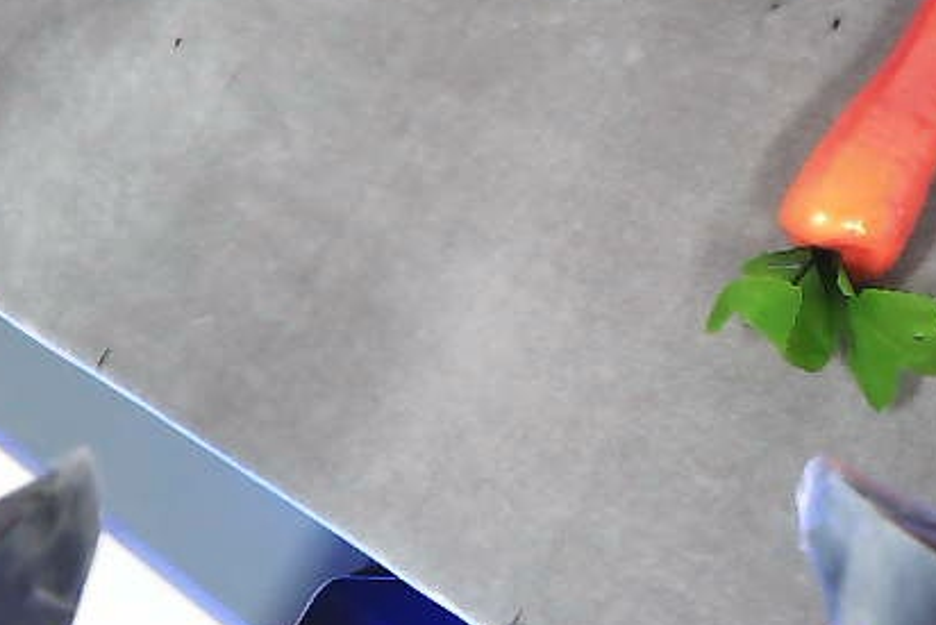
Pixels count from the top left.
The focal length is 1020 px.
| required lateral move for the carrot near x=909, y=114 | right |
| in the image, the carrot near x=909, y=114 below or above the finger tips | above |
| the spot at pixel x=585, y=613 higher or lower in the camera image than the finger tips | lower |
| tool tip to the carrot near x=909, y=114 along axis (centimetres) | 21.4 |
